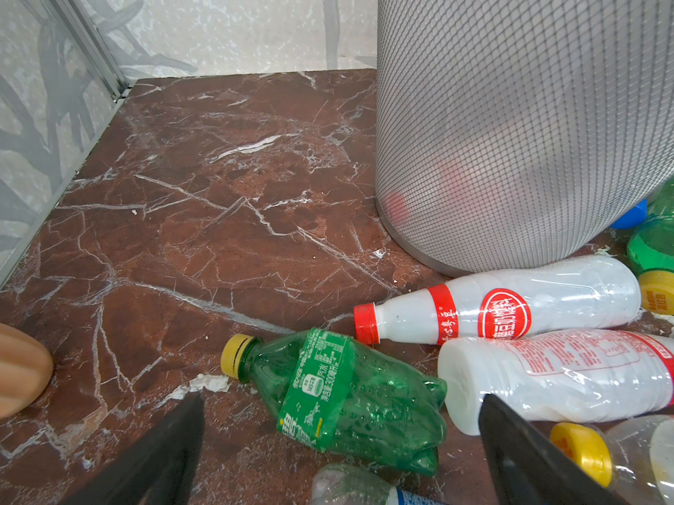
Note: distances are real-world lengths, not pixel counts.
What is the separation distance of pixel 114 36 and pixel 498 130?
613 millimetres

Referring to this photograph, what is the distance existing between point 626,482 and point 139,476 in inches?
9.27

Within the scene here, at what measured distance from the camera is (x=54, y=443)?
209 mm

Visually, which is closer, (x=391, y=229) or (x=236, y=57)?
(x=391, y=229)

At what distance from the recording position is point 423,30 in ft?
0.55

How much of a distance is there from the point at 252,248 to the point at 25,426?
0.688ft

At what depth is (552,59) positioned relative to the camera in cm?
13.0

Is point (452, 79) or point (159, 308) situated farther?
point (159, 308)

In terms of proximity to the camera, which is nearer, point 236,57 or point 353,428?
point 353,428

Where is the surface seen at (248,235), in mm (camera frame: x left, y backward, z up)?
(94, -305, 18)

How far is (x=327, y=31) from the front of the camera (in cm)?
47.2

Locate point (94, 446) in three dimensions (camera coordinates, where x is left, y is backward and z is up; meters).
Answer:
(0.175, -0.208, -0.131)

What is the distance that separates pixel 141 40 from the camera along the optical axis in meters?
0.48

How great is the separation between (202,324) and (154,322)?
4.4 centimetres

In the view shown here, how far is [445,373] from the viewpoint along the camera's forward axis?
18.6cm

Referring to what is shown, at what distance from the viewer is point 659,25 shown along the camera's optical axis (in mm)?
105

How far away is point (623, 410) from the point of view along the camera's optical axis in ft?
0.54

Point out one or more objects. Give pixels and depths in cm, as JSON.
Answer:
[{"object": "yellow cap", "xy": [234, 356], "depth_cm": 20.9}]
